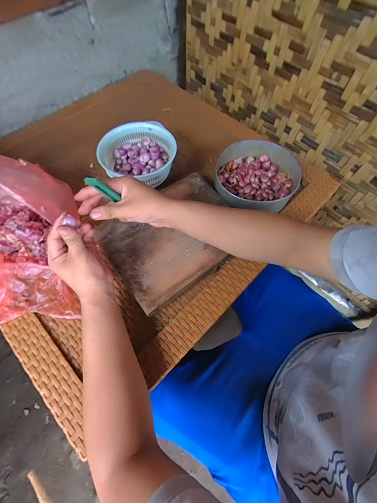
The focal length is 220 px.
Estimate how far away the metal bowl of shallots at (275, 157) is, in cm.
54.5
